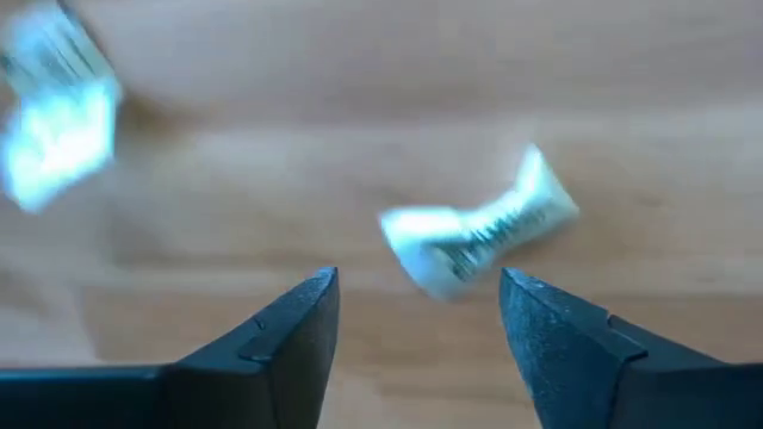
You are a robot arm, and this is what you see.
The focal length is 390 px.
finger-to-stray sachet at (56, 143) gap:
11.8 cm
